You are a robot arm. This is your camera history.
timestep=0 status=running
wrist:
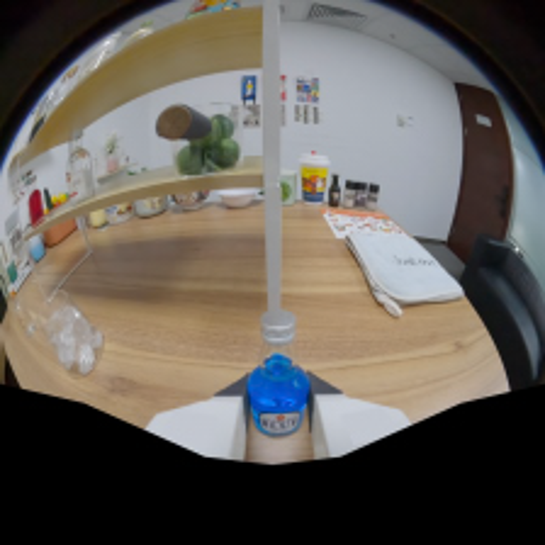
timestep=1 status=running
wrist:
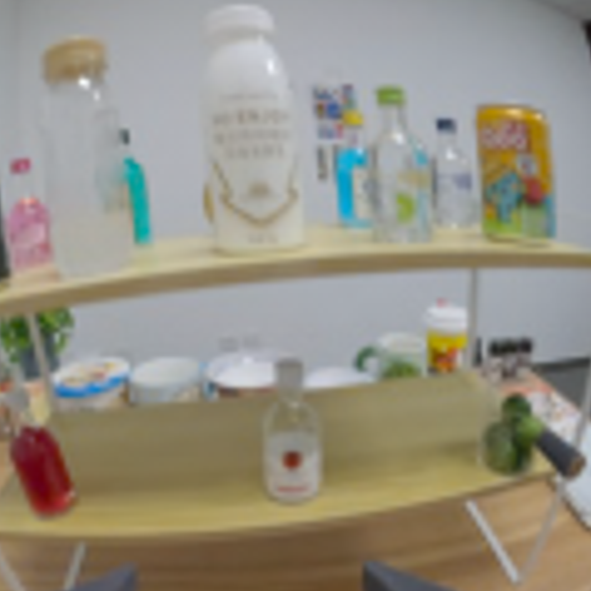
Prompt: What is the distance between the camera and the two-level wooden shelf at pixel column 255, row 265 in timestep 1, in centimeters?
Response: 21.6 cm

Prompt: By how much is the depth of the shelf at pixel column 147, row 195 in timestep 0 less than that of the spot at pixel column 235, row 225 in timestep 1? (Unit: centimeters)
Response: 9.0 cm

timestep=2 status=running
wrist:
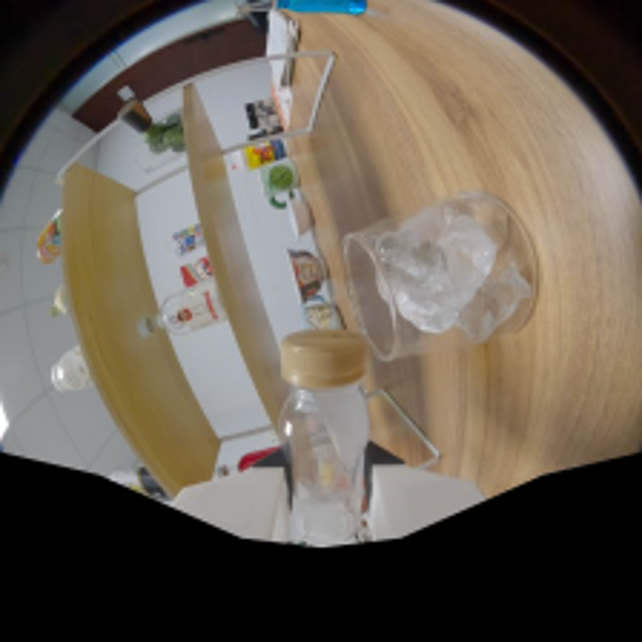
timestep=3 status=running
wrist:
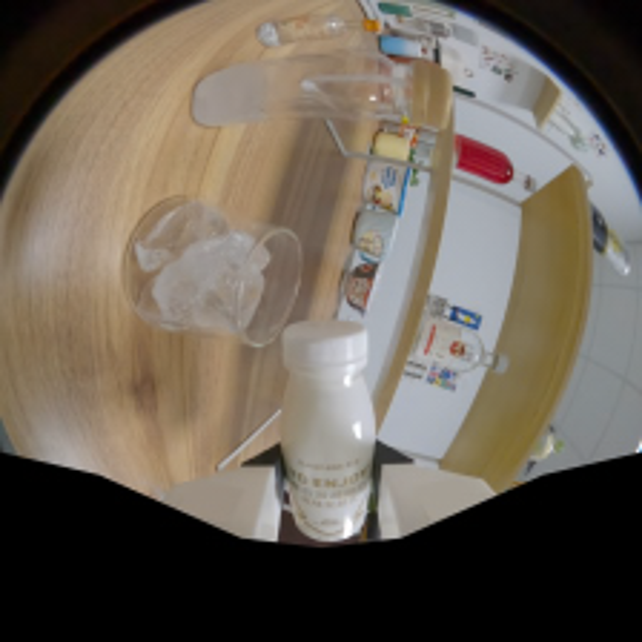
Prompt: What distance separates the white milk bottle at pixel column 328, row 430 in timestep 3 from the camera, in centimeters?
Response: 9.5 cm

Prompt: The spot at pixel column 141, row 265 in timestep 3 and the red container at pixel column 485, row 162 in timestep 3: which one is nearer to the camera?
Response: the spot at pixel column 141, row 265 in timestep 3

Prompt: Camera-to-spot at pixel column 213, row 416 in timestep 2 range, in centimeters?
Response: 204.4 cm

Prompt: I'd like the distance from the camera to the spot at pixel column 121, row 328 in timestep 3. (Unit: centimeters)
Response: 11.3 cm

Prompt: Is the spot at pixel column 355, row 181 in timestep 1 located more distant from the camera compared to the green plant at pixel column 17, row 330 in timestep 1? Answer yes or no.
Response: no

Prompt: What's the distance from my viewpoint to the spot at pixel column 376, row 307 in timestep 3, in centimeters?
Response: 200.0 cm

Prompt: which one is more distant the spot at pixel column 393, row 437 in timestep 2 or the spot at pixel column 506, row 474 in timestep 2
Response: the spot at pixel column 393, row 437 in timestep 2

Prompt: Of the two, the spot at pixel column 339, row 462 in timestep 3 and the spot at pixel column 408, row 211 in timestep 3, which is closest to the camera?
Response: the spot at pixel column 339, row 462 in timestep 3

